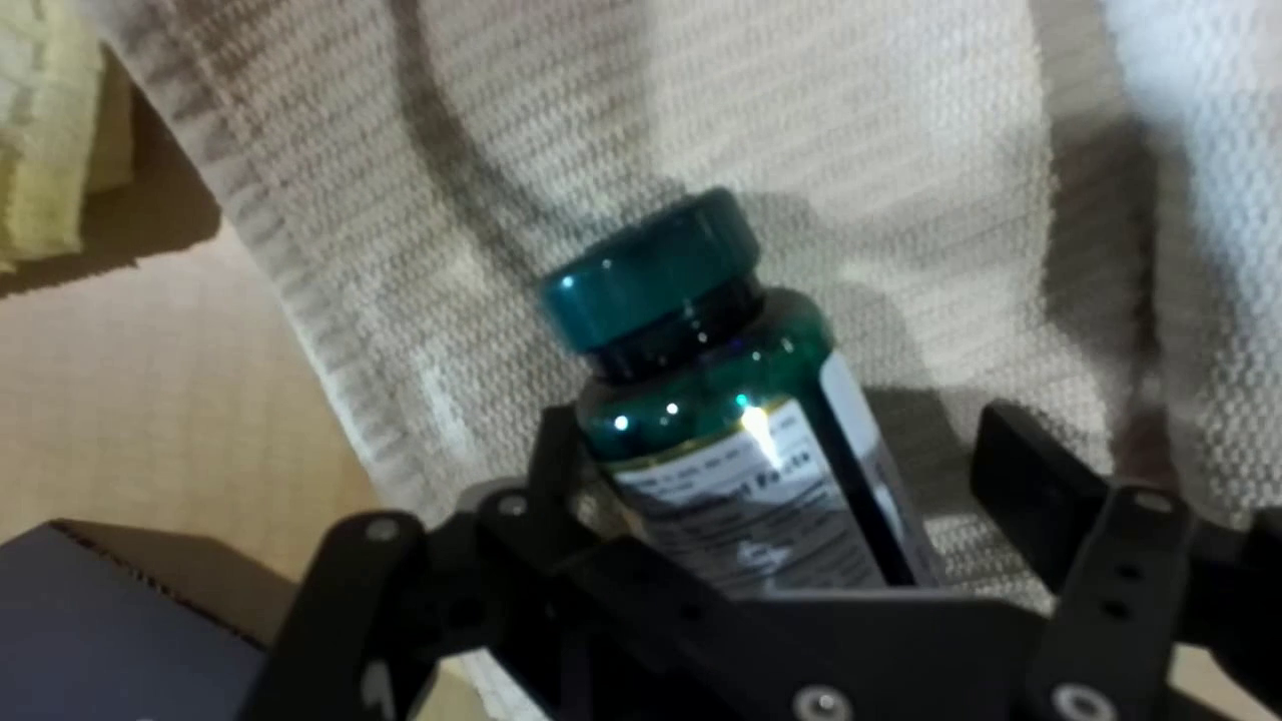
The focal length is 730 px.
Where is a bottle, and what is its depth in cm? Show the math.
Pixel: (732, 437)
Opposite edges: (614, 490), (849, 371)
Size in the image = sqrt((849 - 614)^2 + (490 - 371)^2) = 263 px
True size ≈ 4.6 cm
Distance = focal length * true size / size in the image = 730 * 4.6 / 263 = 12.8 cm
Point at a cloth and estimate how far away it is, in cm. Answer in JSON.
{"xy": [425, 138], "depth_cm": 15.1}
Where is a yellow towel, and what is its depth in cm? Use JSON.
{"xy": [51, 53], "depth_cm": 14.1}
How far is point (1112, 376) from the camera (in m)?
0.156
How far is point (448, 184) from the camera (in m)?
0.154
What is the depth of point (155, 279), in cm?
16.3
